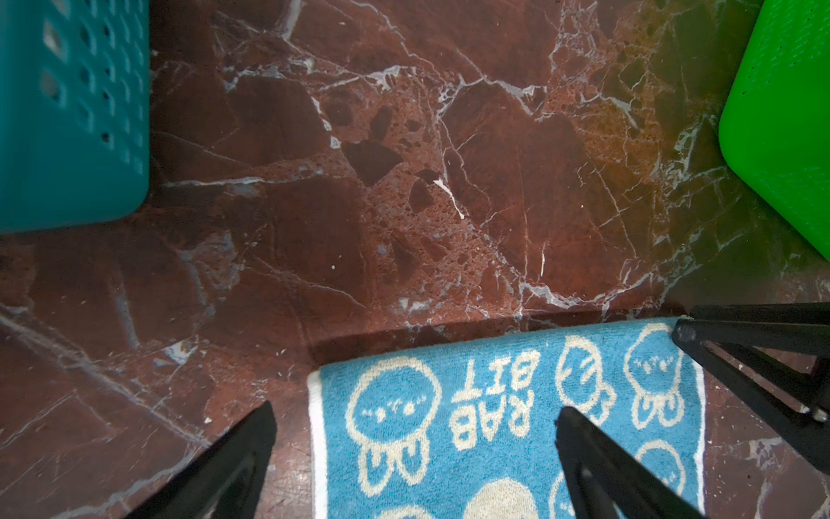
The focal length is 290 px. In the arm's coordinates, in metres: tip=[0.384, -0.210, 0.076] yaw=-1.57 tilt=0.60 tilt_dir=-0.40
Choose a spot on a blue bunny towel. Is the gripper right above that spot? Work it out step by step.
Blue bunny towel: pixel (433, 429)
Spot straight below the gripper: (383, 375)
Error right in the picture: about 0.028 m
Error up in the picture: about -0.030 m
Picture right, in the arm's axes = (cos(yaw), sin(yaw)) = (cos(-1.57), sin(-1.57)) = (0.001, -1.000)
Picture up, in the arm's axes = (-sin(yaw), cos(yaw)) = (1.000, 0.001)
Move = error right * picture right + error up * picture up = 0.028 * (0.001, -1.000) + (-0.030) * (1.000, 0.001) = (-0.030, -0.028) m
New position = tip + move = (0.384, -0.210) + (-0.030, -0.028) = (0.354, -0.238) m
Distance to move = sqrt((-0.030)^2 + (-0.028)^2) = 0.041 m
Lined up (within 0.02 m)? 0.041 >= 0.02, so no
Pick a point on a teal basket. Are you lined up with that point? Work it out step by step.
Teal basket: pixel (73, 46)
Spot straight below the gripper: (383, 375)
Error right in the picture: about -0.090 m
Error up in the picture: about 0.101 m
Picture right, in the arm's axes = (cos(yaw), sin(yaw)) = (cos(-1.57), sin(-1.57)) = (0.001, -1.000)
Picture up, in the arm's axes = (-sin(yaw), cos(yaw)) = (1.000, 0.001)
Move = error right * picture right + error up * picture up = -0.090 * (0.001, -1.000) + 0.101 * (1.000, 0.001) = (0.101, 0.090) m
New position = tip + move = (0.384, -0.210) + (0.101, 0.090) = (0.485, -0.120) m
Distance to move = sqrt(0.101^2 + 0.090^2) = 0.135 m
Lined up (within 0.02 m)? 0.135 >= 0.02, so no
